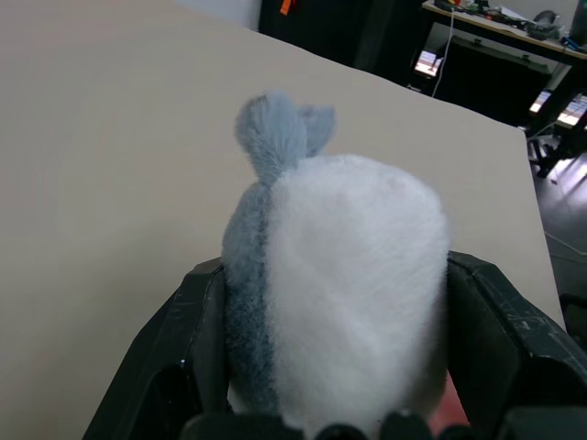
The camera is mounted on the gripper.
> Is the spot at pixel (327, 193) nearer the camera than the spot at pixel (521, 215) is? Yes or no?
yes
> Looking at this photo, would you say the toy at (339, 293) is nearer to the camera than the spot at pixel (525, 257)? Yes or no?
yes
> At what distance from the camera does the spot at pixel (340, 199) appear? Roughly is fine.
around 79 mm
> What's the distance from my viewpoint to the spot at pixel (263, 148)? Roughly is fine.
around 87 mm
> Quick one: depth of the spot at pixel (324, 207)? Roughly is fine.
around 78 mm
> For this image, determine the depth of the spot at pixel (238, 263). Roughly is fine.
around 83 mm
